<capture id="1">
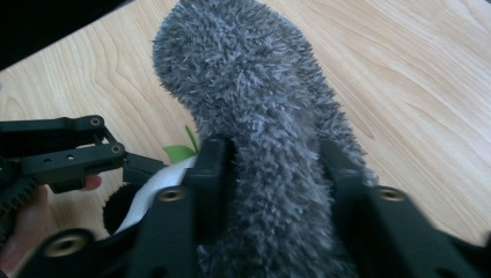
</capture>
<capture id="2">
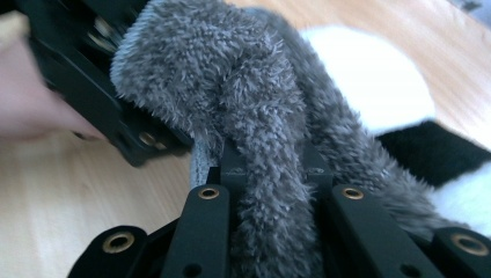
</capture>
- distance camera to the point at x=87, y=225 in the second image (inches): 8.2
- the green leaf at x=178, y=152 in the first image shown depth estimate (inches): 9.1
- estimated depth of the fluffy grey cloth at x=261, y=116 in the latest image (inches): 3.3
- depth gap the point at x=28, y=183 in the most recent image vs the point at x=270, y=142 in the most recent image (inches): 5.6
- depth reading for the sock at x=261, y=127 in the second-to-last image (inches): 3.1
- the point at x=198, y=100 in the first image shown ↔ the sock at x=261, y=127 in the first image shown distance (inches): 1.2
